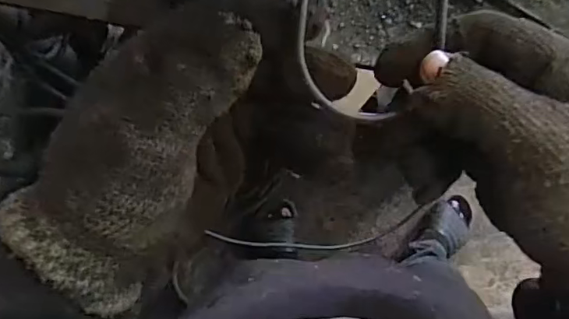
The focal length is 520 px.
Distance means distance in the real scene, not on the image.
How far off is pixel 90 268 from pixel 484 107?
0.167 meters

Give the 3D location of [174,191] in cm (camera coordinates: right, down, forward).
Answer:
(-4.2, 1.2, 20.6)

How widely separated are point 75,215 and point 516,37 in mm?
187

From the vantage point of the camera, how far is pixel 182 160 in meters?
0.202

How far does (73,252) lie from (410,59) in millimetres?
155

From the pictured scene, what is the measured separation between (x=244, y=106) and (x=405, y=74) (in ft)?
0.253

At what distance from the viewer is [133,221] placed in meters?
0.203

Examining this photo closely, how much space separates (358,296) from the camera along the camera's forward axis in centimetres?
30.8

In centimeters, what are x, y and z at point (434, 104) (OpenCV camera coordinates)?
(5.9, -2.2, 20.0)

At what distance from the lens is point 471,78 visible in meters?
0.195

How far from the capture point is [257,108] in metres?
0.248

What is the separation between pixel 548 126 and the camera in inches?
7.21

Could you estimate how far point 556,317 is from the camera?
0.241m

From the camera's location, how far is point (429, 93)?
0.654 feet

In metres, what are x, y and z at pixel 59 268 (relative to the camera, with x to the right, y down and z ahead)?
(-0.087, 0.042, 0.211)

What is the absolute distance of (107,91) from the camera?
0.678 feet
